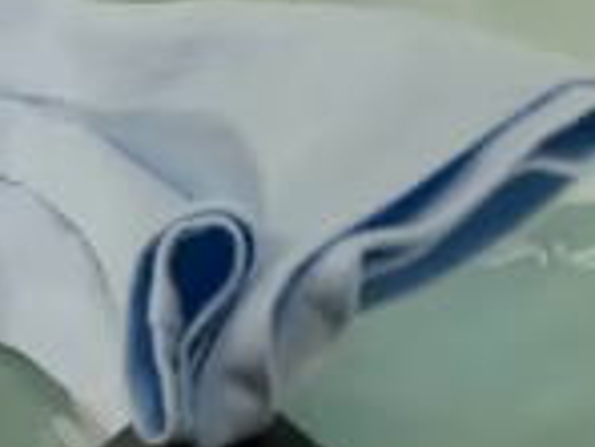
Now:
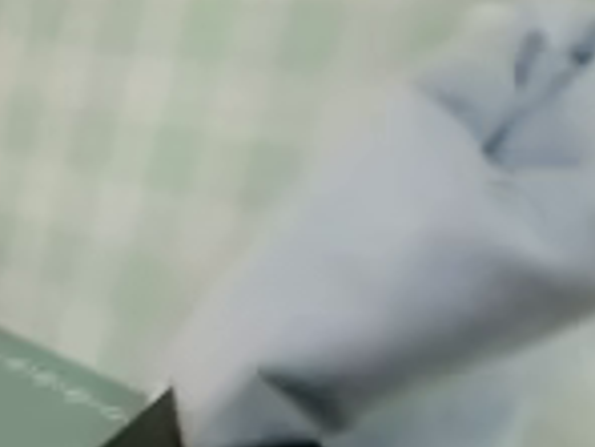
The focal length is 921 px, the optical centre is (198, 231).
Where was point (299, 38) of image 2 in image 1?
out of view
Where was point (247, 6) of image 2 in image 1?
out of view
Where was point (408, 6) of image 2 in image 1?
out of view
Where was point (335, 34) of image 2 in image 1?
out of view
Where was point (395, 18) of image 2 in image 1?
out of view
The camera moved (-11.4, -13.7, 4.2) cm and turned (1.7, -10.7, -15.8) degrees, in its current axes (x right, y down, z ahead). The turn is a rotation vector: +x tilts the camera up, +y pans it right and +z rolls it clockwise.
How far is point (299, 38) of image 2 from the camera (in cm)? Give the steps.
Same point in image 1: out of view, so can't triangulate
Depth by eye ≈ 48.1 cm
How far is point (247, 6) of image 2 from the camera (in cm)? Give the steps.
Same point in image 1: out of view, so can't triangulate
Depth by eye ≈ 50.4 cm
